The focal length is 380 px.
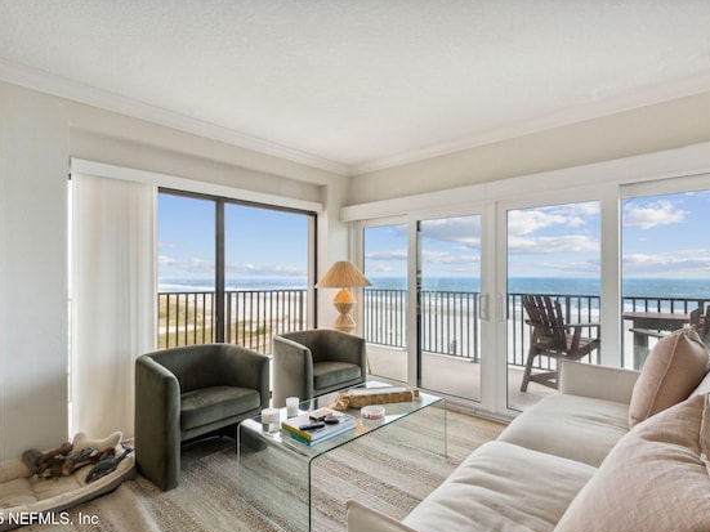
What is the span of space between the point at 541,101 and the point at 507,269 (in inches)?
54.2

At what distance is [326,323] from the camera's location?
450 centimetres

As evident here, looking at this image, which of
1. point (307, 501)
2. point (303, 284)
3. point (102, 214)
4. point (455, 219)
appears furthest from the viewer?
point (303, 284)

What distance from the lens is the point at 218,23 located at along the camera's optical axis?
2.02 m

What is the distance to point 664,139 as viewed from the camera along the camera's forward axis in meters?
2.59

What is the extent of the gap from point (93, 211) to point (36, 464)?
1.69 metres

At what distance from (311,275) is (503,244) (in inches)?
87.0

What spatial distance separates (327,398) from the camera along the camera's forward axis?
2680 millimetres

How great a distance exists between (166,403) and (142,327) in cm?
108

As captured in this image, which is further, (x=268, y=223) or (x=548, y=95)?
(x=268, y=223)

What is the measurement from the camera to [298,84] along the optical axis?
2.63 meters

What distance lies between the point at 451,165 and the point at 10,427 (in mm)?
3900

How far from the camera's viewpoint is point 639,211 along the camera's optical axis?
9.00 feet

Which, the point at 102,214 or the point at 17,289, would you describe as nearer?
the point at 17,289

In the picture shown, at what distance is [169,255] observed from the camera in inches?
139

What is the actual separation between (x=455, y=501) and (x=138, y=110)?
129 inches

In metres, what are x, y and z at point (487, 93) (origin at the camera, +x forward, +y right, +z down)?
(2.69, 0.94, -1.22)

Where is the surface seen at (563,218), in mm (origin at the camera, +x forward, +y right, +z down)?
(3087, 1711, -389)

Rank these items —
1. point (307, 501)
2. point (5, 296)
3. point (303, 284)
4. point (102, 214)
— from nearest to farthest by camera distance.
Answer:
point (307, 501) → point (5, 296) → point (102, 214) → point (303, 284)

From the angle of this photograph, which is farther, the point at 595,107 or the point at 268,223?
the point at 268,223

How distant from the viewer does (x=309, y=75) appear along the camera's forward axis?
8.22 feet

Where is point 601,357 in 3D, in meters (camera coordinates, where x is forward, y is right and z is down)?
(2.84, 1.87, 0.69)

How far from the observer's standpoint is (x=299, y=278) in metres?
4.53
